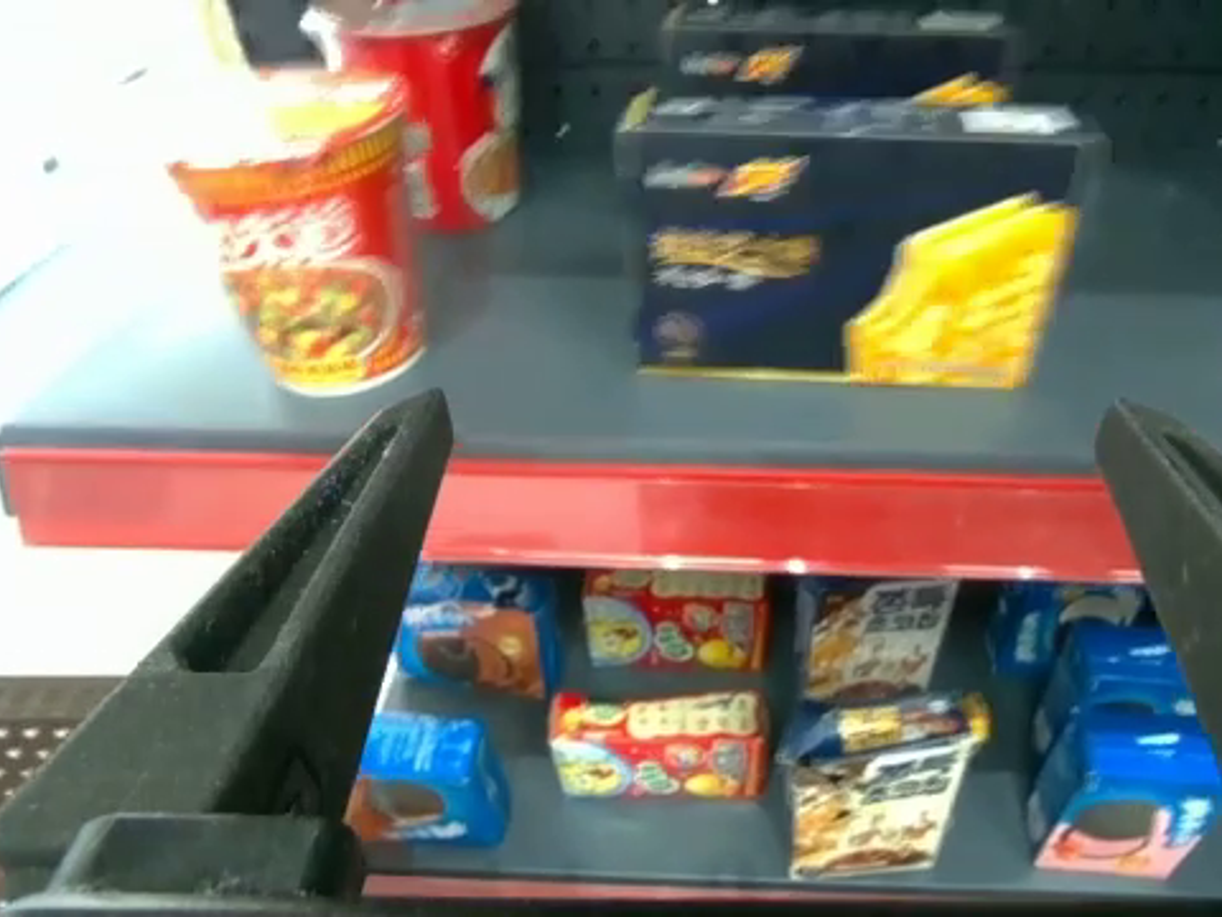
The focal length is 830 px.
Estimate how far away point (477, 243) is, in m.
0.406
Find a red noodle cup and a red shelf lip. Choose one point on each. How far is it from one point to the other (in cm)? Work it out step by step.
Red noodle cup: at (296, 194), depth ≈ 25.8 cm
Red shelf lip: at (546, 513), depth ≈ 28.7 cm
Difference in the image plane ≈ 12.5 cm
Depth difference = 28.7 − 25.8 = 2.9 cm
Straight-line distance = √(difference in the image plane² + depth difference²) = √(12.5² + 2.9²) = 12.8 cm
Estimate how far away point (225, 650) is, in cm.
8.1
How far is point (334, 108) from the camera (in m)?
0.277
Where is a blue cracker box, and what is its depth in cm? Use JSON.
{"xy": [434, 788], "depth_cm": 52.0}
